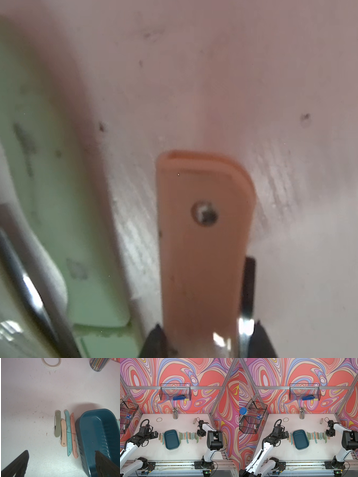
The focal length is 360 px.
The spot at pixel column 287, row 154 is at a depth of ten centimetres.
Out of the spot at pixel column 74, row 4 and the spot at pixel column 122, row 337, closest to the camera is the spot at pixel column 74, row 4.
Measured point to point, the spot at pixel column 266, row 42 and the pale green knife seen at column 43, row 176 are six centimetres apart.
